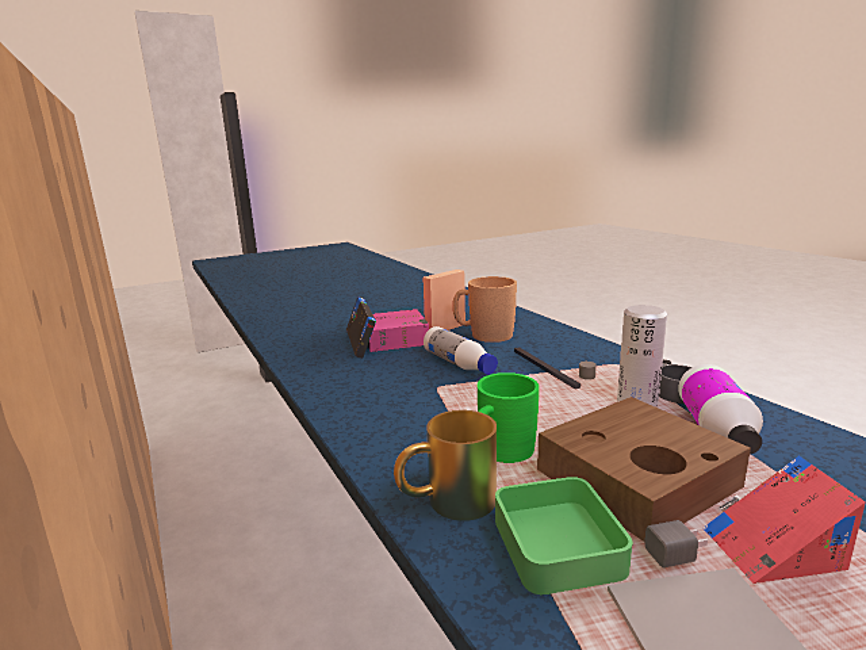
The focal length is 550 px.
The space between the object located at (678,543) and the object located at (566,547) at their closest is 2.5 centimetres.
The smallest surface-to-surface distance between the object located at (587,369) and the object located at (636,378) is 6.5 centimetres.
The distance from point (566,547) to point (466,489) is 10.2 centimetres.
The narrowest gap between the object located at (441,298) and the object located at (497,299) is 2.7 centimetres.
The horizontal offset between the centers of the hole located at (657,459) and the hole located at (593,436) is 6.8 centimetres.
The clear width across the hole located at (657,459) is 5.2 centimetres.
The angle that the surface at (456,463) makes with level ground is 90°.
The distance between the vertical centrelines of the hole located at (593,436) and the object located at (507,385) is 10.2 centimetres.
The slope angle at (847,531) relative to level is 90°.
